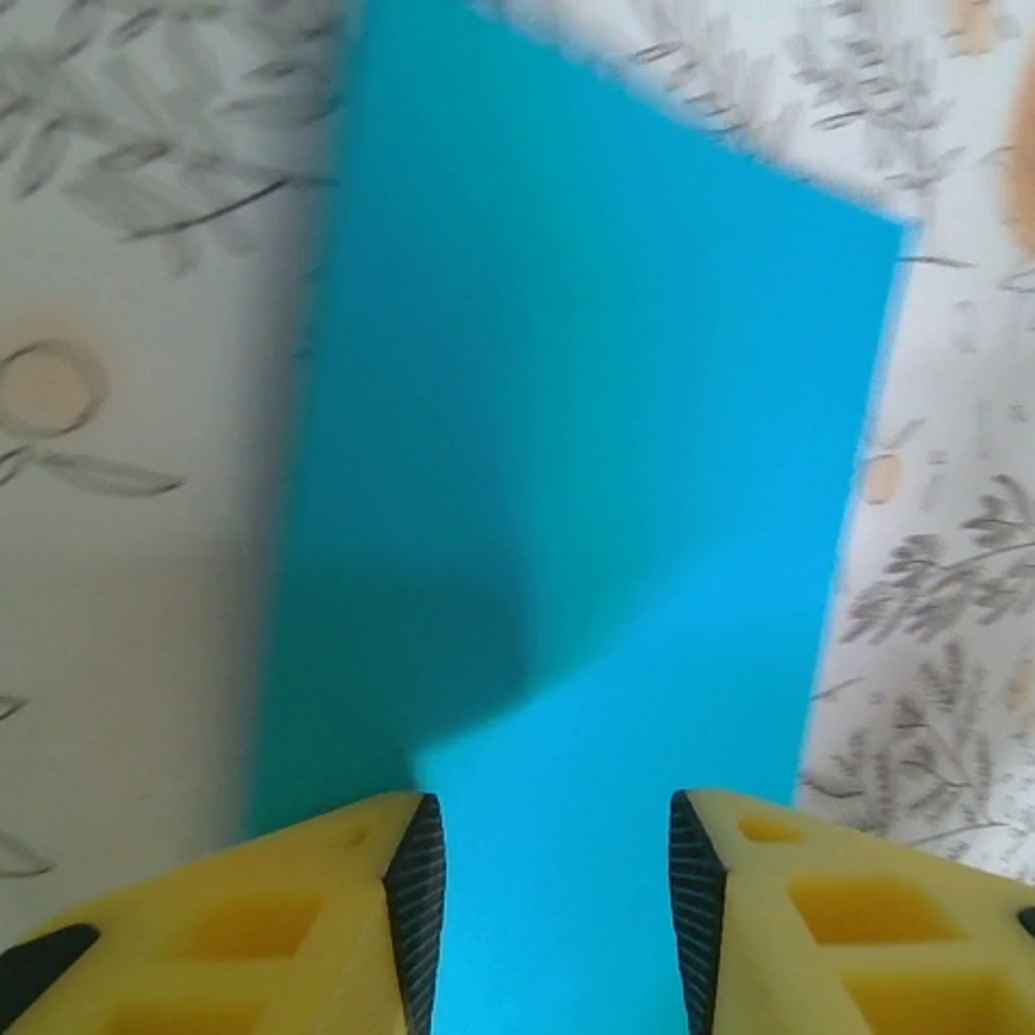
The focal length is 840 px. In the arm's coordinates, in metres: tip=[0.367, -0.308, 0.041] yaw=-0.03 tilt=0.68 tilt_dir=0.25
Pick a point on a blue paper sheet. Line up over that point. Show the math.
Blue paper sheet: at (598, 339)
Where the gripper would land: (461, 752)
Error right in the image ~ 0.021 m
Error up in the image ~ 0.052 m
Image right, in the arm's axes = (cos(yaw), sin(yaw)) = (cos(-0.03), sin(-0.03)) = (1.000, -0.030)
Image up, in the arm's axes = (-sin(yaw), cos(yaw)) = (0.030, 1.000)
Move = error right * image right + error up * image up = 0.021 * (1.000, -0.030) + 0.052 * (0.030, 1.000) = (0.023, 0.051) m
Goal = tip + move = (0.367, -0.308) + (0.023, 0.051) = (0.390, -0.257) m
Distance to move = sqrt(0.023**2 + 0.051**2) = 0.056 m
Already lined up (within 0.02 m)? 0.056 >= 0.02, so no
